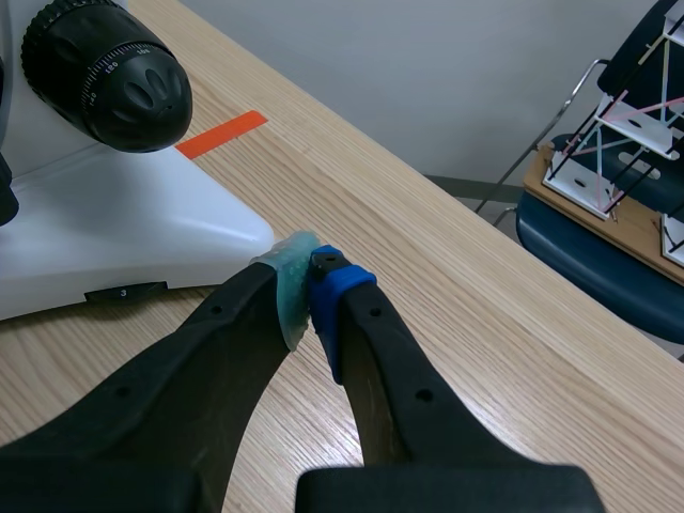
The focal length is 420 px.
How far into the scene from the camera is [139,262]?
0.755ft

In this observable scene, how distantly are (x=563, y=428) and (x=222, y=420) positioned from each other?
0.266m

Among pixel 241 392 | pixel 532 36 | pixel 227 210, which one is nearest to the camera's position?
pixel 241 392

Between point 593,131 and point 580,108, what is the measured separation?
0.215m

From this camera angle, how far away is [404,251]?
13.11 inches

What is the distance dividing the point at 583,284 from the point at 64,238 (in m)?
0.869

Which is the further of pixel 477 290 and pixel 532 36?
pixel 532 36

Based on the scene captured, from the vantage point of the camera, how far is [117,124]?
16.8cm

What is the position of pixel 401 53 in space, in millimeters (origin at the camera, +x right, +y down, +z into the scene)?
(127, -486, 1008)

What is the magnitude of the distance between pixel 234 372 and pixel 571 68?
125.5 cm

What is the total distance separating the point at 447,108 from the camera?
116.1 cm

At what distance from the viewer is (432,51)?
101.6cm

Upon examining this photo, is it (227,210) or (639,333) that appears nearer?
(227,210)

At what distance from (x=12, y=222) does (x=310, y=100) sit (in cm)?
29.2

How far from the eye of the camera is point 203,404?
7.7cm

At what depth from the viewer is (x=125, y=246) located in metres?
0.225

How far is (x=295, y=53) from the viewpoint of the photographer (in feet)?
3.085

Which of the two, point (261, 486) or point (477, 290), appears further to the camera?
point (477, 290)

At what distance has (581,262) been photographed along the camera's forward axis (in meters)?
0.829

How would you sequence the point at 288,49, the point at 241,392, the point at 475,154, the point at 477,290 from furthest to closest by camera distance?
the point at 475,154 > the point at 288,49 > the point at 477,290 > the point at 241,392

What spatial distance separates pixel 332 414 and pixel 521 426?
12.4 centimetres

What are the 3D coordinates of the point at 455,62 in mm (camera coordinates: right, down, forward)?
(270, -484, 1049)

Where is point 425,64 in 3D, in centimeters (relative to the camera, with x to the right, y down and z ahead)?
(19.3, -47.5, 104.2)
